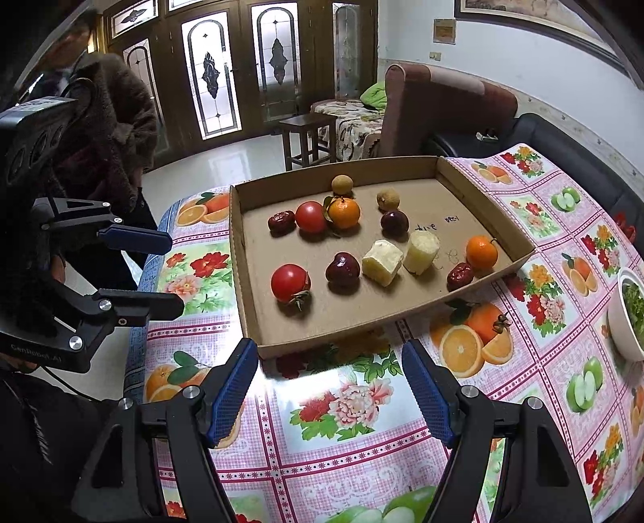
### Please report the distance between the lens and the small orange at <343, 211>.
24.2 cm

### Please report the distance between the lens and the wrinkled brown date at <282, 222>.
25.3 cm

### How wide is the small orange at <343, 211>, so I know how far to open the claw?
3.2 cm

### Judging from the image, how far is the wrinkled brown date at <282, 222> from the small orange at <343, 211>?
6.4 cm

